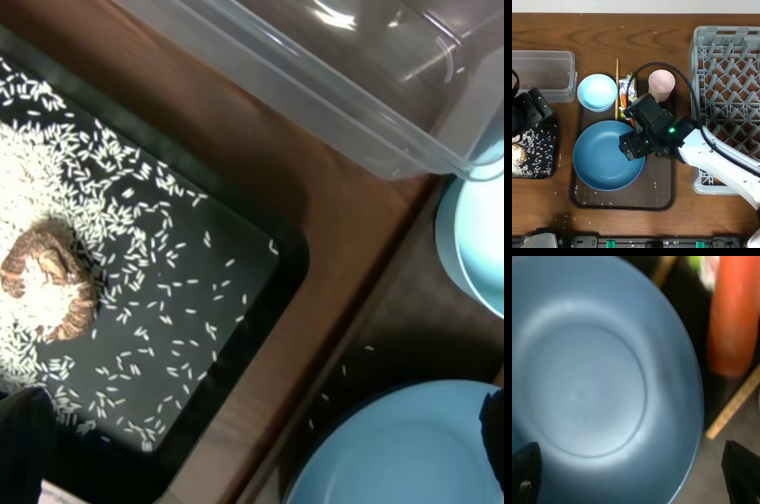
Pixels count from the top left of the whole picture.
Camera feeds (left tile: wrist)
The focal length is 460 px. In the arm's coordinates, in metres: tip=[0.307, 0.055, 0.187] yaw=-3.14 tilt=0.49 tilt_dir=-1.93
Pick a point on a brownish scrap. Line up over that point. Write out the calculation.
Brownish scrap: pixel (43, 280)
Going straight down, the gripper lands at: (211, 307)
Offset right in the image ≈ -0.093 m
Offset up in the image ≈ 0.017 m
Image right, in the arm's axes = (cos(yaw), sin(yaw)) = (cos(-3.14), sin(-3.14)) = (-1.000, -0.002)
Image up, in the arm's axes = (-sin(yaw), cos(yaw)) = (0.002, -1.000)
Move = offset right × image right + offset up × image up = -0.093 × (-1.000, -0.002) + 0.017 × (0.002, -1.000) = (0.093, -0.017) m
Target = tip + move = (0.307, 0.055) + (0.093, -0.017) = (0.400, 0.038) m
Distance to move = √(0.093² + (-0.017)²) = 0.095 m
Lined up to begin with (within 0.02 m)? 0.095 ≥ 0.02, so no
